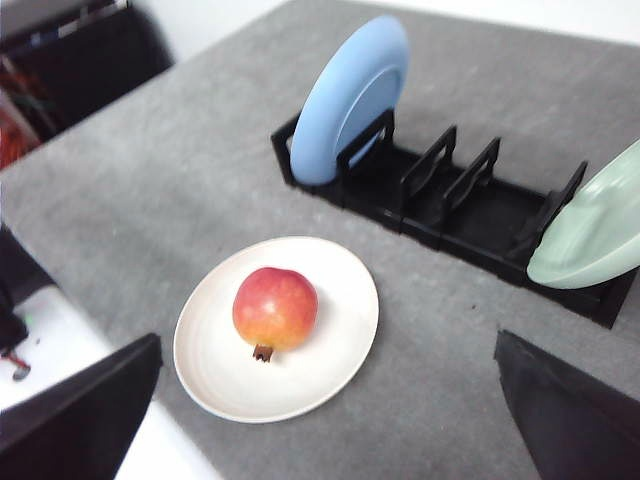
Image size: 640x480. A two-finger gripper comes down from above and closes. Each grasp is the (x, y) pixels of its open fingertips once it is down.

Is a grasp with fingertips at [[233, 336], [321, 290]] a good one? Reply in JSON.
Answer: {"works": true}

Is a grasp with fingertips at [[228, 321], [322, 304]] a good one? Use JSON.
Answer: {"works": true}

